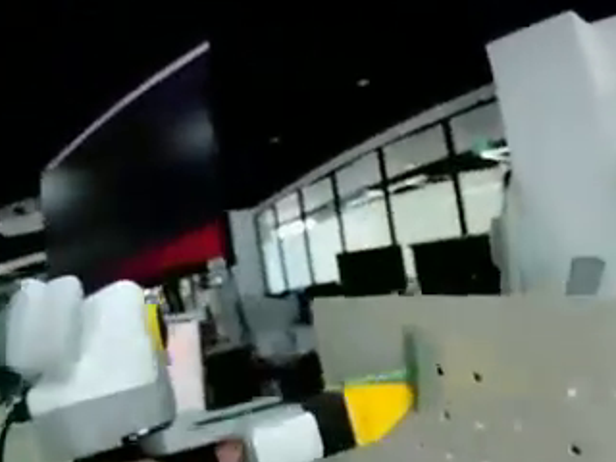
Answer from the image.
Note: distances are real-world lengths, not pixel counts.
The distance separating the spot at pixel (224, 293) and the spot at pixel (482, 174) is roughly 291 cm.
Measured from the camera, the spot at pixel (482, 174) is 353 cm away.
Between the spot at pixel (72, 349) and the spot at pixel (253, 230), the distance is 562 cm.
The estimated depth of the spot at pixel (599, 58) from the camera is 194 cm.
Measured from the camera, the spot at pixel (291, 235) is 580 cm away.
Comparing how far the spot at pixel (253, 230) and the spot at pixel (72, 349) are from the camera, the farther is the spot at pixel (253, 230).
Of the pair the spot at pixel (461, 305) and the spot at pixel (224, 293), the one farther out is the spot at pixel (224, 293).
